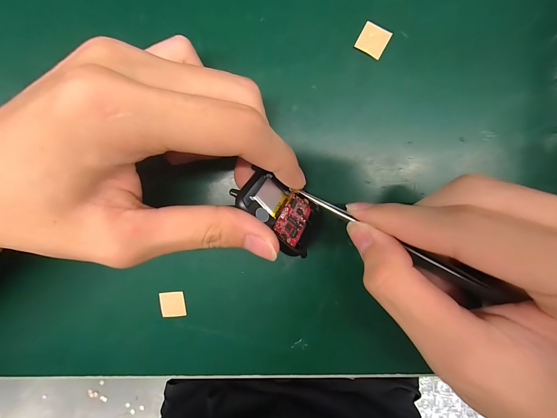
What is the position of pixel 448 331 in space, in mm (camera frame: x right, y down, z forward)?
(61, 44, 91)

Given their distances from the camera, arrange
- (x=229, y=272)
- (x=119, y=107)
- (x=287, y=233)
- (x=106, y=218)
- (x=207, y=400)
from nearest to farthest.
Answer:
(x=119, y=107), (x=106, y=218), (x=287, y=233), (x=229, y=272), (x=207, y=400)

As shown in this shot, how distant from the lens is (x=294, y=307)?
0.497ft

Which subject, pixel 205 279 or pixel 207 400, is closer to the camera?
pixel 205 279

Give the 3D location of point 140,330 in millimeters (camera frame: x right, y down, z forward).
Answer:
(-87, 77, 159)

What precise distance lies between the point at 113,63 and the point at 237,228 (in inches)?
2.85

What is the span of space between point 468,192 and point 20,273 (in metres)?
0.242

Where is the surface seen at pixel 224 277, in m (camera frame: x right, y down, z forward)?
(-0.032, 0.042, 0.153)

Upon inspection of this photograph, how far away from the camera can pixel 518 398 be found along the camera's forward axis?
0.085m

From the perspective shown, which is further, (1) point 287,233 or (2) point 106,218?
(1) point 287,233

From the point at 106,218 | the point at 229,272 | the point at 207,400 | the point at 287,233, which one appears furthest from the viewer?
the point at 207,400

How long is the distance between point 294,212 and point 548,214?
9.7cm

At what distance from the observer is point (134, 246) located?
97mm

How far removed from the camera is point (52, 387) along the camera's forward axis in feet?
3.327

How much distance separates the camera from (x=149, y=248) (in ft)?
0.327

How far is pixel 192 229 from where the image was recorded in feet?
0.344

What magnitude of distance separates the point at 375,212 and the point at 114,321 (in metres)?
0.169

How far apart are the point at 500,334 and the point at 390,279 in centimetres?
3.9

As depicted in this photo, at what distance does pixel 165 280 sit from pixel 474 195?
163 mm

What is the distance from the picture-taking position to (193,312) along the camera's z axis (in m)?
0.156

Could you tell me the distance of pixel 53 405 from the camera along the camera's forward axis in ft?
3.309

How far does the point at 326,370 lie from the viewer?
15.0 centimetres

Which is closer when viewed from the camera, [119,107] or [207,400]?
[119,107]
